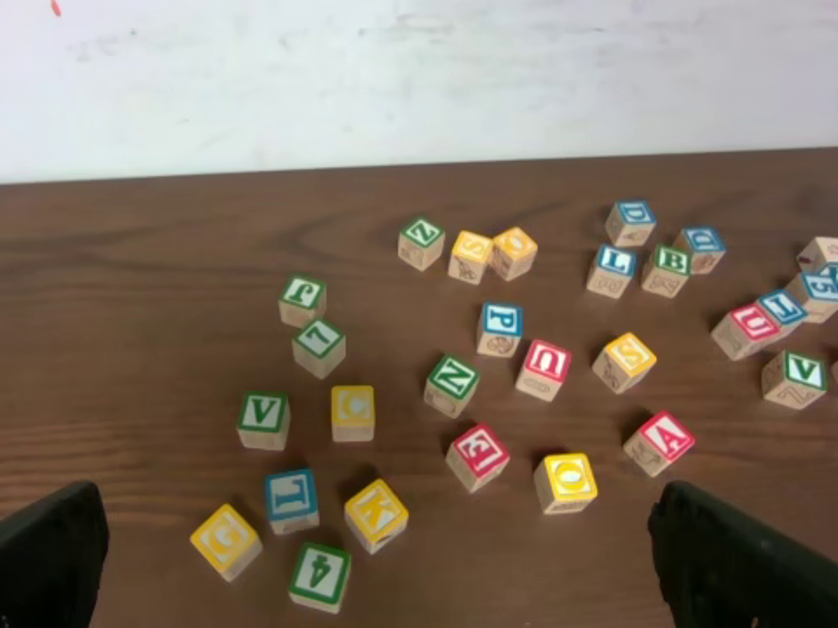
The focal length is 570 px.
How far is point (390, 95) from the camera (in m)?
0.534
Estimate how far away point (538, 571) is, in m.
0.364
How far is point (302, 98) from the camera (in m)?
0.526
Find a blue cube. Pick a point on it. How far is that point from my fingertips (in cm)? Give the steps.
Where the fingertips would meet: pixel (368, 515), depth ≈ 9.5 cm
Blue cube: pixel (292, 499), depth ≈ 35.6 cm
Forward = object depth − fingertip depth = 35.6 − 9.5 = 26.1 cm
Right of the fingertips ≈ -5.1 cm
Down from the fingertips ≈ 8.2 cm
Distance = √(forward² + right² + down²) = √(26.1² + (-5.1)² + 8.2²) = 27.8 cm
